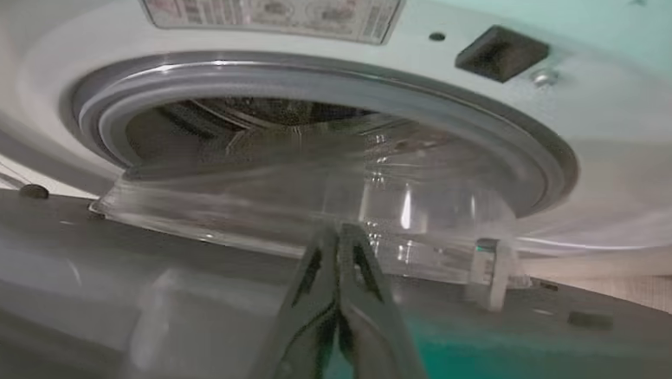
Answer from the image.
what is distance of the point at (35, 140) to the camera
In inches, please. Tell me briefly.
Roughly 10.4 inches.

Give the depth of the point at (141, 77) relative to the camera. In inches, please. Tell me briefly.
Somewhere near 6.3 inches.

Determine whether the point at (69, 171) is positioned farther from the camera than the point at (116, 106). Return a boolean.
true

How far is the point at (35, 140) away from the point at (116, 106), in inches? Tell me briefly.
Estimated: 4.9 inches.

